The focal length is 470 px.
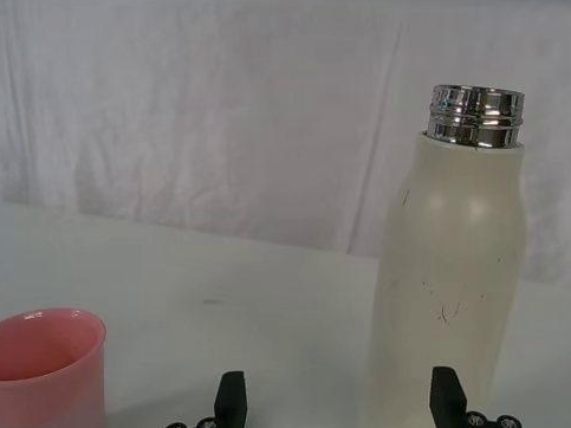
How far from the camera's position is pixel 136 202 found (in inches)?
28.46

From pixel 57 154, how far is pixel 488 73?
0.620 metres

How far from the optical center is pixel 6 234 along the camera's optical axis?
0.602 m

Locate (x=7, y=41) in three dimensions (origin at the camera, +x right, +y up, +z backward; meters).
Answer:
(-0.395, 0.245, -0.702)

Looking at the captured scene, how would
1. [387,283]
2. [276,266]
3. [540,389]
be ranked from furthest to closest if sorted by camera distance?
[276,266]
[540,389]
[387,283]

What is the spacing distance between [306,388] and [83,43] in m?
0.571

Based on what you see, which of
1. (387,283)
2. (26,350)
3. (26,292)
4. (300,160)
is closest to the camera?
(387,283)

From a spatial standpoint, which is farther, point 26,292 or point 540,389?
point 26,292

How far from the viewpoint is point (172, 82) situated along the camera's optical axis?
0.649m

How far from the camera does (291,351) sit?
38.9cm

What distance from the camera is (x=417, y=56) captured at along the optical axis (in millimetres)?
545

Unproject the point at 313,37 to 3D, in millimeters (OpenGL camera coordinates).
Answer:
(36, 215, -575)

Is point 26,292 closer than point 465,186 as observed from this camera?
No

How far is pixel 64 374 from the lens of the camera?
0.235 m

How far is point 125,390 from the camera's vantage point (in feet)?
1.113

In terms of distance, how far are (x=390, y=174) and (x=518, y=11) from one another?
0.232 metres

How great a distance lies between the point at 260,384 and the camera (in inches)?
13.71

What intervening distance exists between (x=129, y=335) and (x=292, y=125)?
0.335 metres

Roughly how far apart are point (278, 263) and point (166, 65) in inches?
12.29

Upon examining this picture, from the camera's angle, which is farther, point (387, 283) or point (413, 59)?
point (413, 59)

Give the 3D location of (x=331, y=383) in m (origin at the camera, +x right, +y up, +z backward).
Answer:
(0.036, -0.130, -0.350)

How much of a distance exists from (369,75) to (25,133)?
526mm

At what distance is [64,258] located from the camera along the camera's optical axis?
1.786 ft
